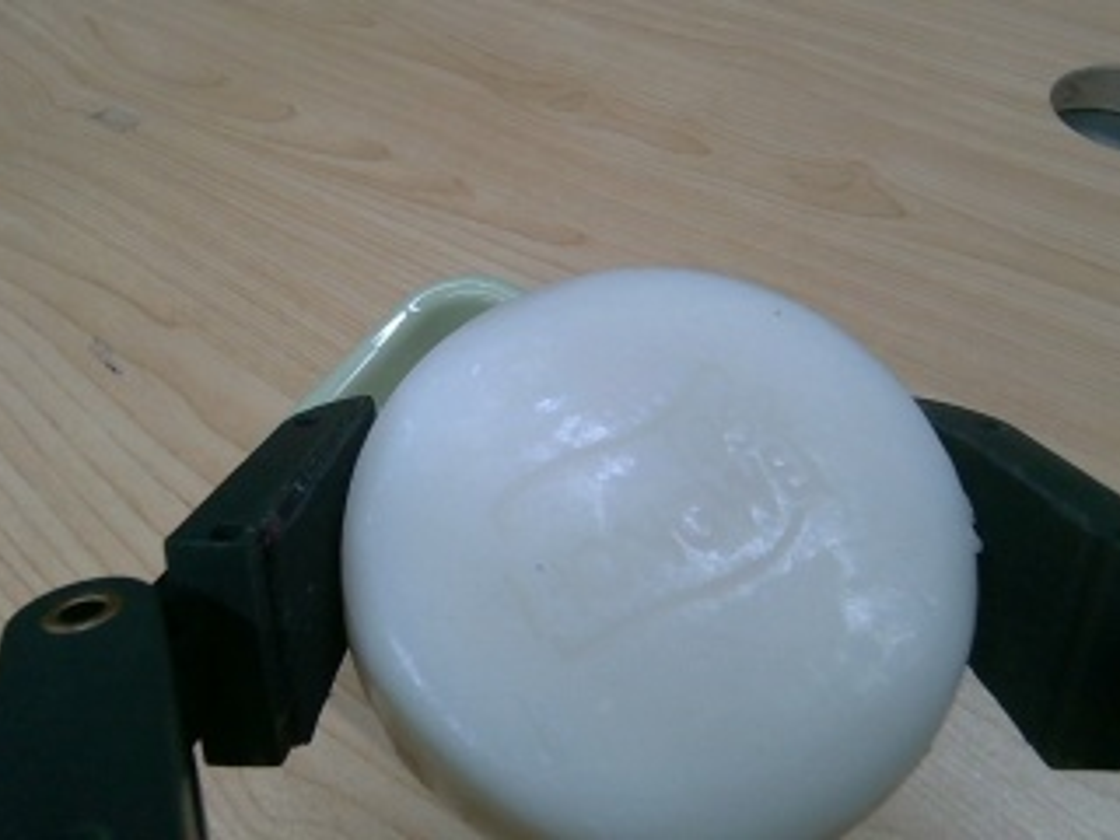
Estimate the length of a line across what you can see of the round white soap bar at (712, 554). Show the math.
True size ≈ 6.0 cm
Endpoints: (344, 554), (971, 554)
Size in the image = 971 - 344 = 627 px
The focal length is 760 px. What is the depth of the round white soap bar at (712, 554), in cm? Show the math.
Depth = focal length · true size / size in the image = 760 · 6.0 / 627 = 7.3 cm
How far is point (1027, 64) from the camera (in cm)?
27.6
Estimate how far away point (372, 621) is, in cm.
7.0
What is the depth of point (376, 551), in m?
0.07
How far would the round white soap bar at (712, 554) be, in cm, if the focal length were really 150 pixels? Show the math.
Depth = focal length · true size / size in the image = 150 · 6.0 / 627 = 1.4 cm
